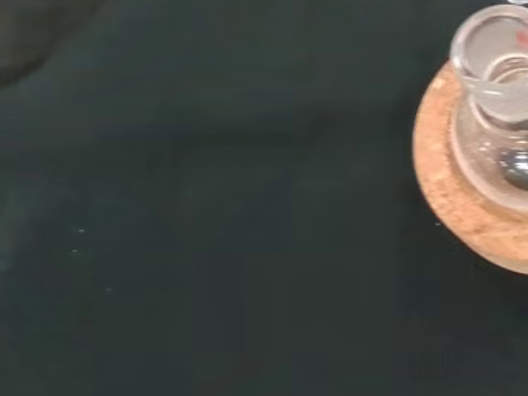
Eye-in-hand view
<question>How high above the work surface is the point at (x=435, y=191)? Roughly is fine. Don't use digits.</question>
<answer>Three centimetres.</answer>
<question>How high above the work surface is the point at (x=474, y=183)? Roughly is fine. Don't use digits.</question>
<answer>Three centimetres.</answer>
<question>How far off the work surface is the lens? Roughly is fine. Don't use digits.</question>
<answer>Thirty-one centimetres.</answer>
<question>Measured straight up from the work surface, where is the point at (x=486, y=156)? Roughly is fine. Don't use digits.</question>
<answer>Four centimetres.</answer>
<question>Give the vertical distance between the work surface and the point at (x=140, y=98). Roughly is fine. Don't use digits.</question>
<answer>Zero centimetres.</answer>
